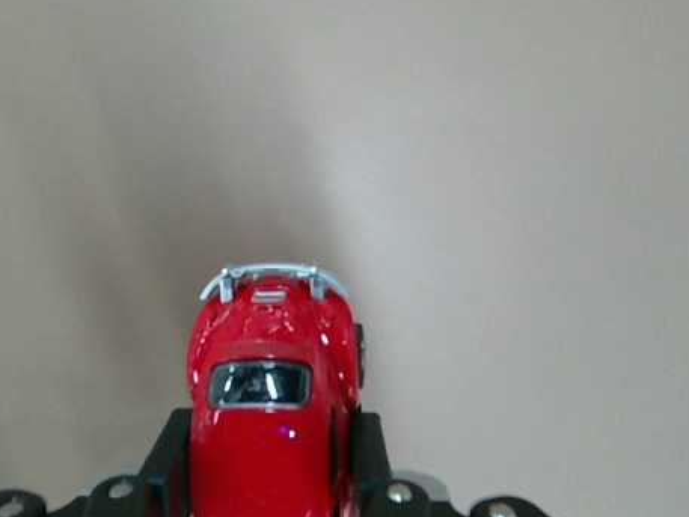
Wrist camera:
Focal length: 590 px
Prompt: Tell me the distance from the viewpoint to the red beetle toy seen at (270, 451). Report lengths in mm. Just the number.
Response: 136

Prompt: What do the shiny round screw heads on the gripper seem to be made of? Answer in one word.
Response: Metal

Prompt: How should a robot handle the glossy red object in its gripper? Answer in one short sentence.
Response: Hold it gently but firmly by its sides so the shiny paint isn't scratched and it doesn't slip.

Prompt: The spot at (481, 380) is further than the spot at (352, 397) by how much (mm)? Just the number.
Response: 115

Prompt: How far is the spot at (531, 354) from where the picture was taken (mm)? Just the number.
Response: 272

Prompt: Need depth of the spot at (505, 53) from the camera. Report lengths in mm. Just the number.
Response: 257

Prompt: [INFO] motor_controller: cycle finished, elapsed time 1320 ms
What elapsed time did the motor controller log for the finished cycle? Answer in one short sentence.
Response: The logged elapsed time was 1320 ms.

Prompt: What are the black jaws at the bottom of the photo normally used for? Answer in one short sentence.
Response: They are used to grip and hold objects.

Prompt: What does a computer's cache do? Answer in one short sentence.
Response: It keeps frequently used data close at hand so it can be accessed faster.

